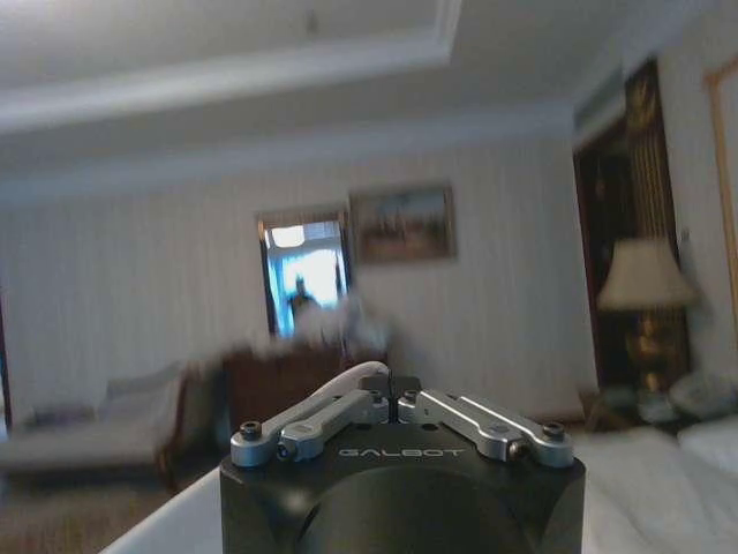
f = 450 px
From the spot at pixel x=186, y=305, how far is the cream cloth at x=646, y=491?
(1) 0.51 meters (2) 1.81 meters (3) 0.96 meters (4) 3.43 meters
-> 4
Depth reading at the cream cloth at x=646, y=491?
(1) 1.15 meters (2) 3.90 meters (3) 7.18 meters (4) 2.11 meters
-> 1
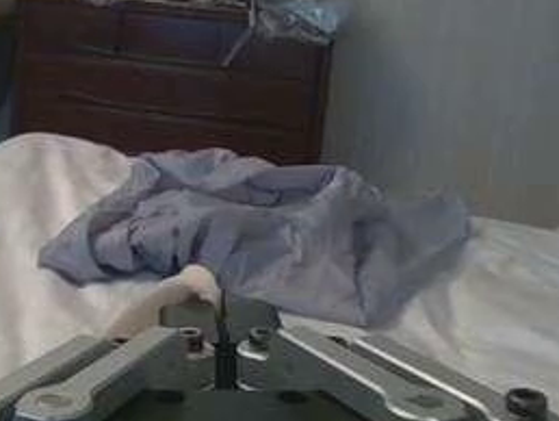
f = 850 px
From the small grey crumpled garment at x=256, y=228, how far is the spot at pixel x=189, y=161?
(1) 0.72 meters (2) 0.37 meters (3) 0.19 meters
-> 3
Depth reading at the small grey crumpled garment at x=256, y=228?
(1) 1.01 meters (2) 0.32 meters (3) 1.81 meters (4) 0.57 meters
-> 1
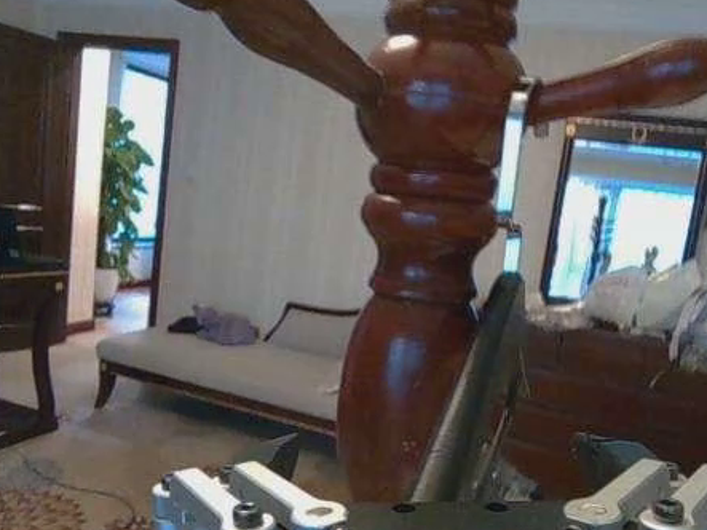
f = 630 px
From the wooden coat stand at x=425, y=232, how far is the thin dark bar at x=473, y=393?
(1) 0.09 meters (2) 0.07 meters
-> 1
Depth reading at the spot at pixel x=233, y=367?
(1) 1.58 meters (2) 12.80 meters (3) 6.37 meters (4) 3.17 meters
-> 4
